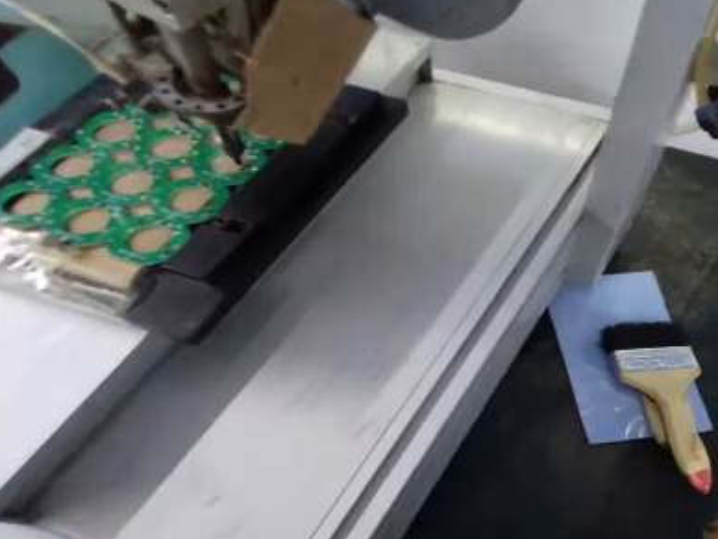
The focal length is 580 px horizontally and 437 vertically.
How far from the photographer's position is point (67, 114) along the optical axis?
444mm

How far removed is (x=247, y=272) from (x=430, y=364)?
0.122m

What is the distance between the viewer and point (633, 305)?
0.504 meters

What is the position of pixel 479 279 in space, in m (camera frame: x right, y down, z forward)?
(0.079, 0.008, 0.389)

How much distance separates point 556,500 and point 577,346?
181 mm

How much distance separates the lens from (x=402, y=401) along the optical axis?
333 millimetres

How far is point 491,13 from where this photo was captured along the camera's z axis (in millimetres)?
378

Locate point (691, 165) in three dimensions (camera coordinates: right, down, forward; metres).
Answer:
(0.347, -0.145, 0.621)

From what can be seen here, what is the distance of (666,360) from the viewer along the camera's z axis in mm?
448

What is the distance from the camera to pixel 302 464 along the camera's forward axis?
0.315m

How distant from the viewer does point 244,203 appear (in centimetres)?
37.2

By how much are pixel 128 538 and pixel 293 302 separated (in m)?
0.208

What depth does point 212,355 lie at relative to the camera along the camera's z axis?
1.256 ft

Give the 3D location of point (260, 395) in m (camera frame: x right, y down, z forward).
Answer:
(-0.060, 0.100, 0.355)

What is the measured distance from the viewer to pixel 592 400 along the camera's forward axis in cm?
44.1
